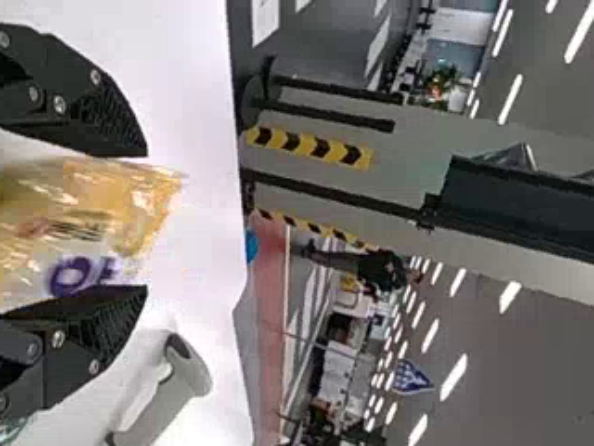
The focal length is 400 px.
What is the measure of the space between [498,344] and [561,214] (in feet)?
13.683

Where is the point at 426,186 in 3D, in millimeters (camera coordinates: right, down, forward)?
(746, -211, 2374)

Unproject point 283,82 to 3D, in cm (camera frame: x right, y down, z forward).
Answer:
(-9.7, -93.9, 268.3)

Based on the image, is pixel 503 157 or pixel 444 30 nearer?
pixel 503 157

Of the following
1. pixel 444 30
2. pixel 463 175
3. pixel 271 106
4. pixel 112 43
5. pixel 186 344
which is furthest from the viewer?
pixel 444 30

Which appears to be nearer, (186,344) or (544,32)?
(186,344)

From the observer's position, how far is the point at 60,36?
286 mm

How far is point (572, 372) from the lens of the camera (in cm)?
340.4

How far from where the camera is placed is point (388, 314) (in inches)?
487.31

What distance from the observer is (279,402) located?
6.785 metres

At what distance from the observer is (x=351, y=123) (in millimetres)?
2275

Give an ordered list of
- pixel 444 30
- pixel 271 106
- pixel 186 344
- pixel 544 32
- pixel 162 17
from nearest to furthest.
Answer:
pixel 162 17 < pixel 186 344 < pixel 271 106 < pixel 544 32 < pixel 444 30

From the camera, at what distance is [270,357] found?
16.772 ft

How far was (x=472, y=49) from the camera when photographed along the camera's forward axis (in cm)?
1234.7

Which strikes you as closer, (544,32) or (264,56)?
(264,56)

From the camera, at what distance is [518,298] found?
486.0 cm

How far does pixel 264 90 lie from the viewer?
262.0cm

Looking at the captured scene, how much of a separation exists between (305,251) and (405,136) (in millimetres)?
3034

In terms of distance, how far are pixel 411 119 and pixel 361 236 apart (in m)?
0.857

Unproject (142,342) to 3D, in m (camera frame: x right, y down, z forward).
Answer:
(-0.202, 0.156, 0.513)

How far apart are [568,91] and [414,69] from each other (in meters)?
5.022

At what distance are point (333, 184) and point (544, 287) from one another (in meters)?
1.447

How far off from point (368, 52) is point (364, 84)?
24.61 inches
